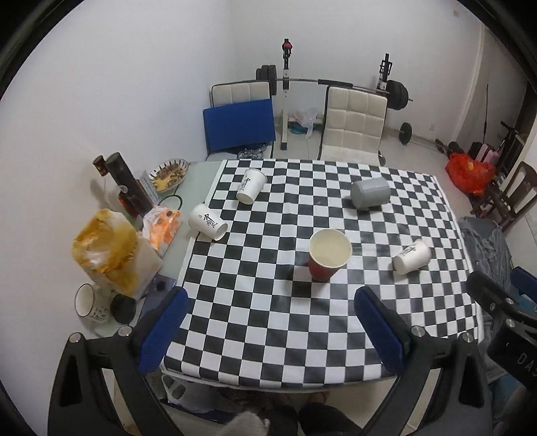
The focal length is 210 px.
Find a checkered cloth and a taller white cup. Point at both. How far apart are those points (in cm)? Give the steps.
Checkered cloth: at (261, 324), depth ≈ 41.6 cm
Taller white cup: at (254, 179), depth ≈ 58.8 cm
Difference across the image ≈ 35.4 cm
Depth difference = 58.8 − 41.6 = 17.2 cm
Total distance = √(difference across the image² + depth difference²) = √(35.4² + 17.2²) = 39.4 cm
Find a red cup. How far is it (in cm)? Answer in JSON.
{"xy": [331, 249], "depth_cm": 40.1}
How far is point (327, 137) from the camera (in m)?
1.245
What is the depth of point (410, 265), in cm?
42.1
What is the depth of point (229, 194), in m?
0.644
